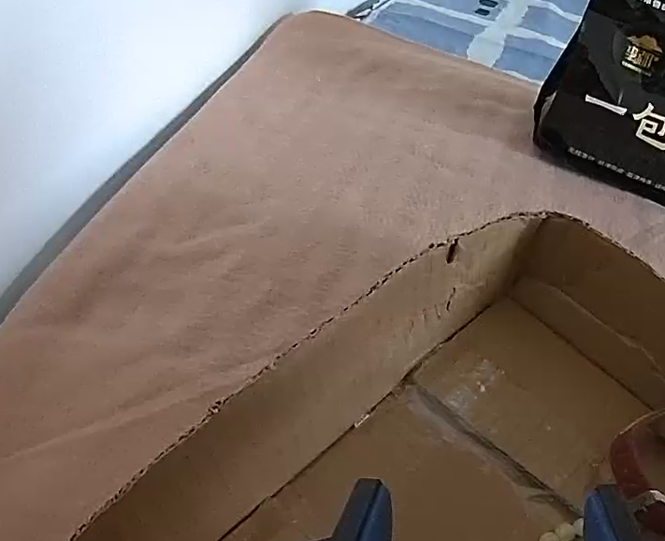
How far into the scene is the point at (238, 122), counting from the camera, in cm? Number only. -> 38.4
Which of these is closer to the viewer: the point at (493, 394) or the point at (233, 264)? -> point at (493, 394)
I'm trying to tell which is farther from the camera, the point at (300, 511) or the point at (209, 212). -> point at (209, 212)
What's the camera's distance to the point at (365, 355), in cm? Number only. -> 21.6
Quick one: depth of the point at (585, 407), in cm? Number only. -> 24.1
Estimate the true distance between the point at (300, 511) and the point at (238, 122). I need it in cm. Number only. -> 26.7
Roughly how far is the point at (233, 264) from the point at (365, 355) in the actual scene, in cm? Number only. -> 10.7
